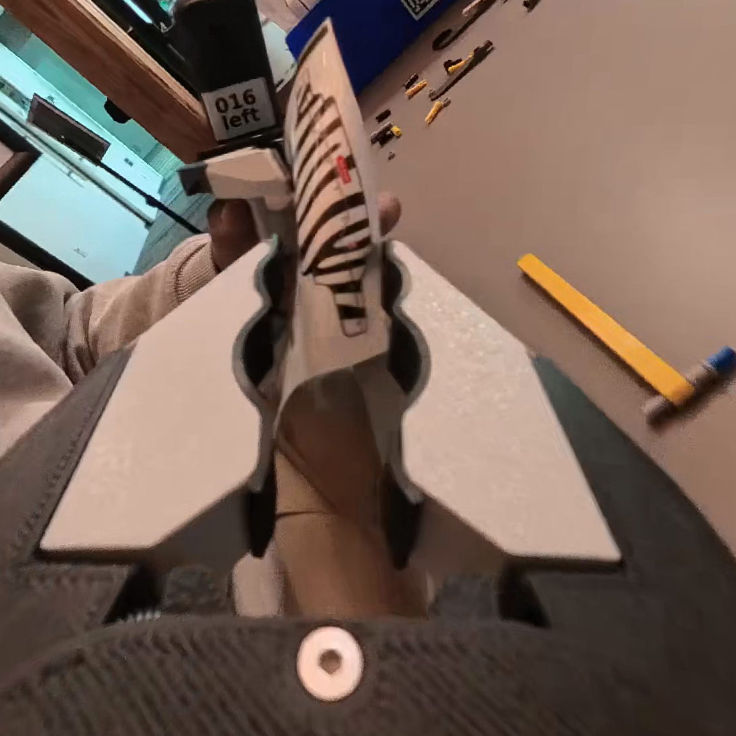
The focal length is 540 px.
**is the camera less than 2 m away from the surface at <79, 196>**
Nope.

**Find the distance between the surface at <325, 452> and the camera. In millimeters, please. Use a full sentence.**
The surface at <325, 452> lies at roughly 302 mm from the camera.

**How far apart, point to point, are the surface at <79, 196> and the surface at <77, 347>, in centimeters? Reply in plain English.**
Straight-line distance, the surface at <79, 196> to the surface at <77, 347>: 511.8 cm.

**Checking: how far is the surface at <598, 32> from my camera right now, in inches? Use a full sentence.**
The surface at <598, 32> is at a depth of 12.7 in.

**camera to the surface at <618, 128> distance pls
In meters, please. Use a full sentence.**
From the viewpoint of this photo, the surface at <618, 128> is 0.265 m away.

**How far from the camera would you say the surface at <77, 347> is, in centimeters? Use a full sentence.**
The surface at <77, 347> appears at a camera distance of 39.7 cm.

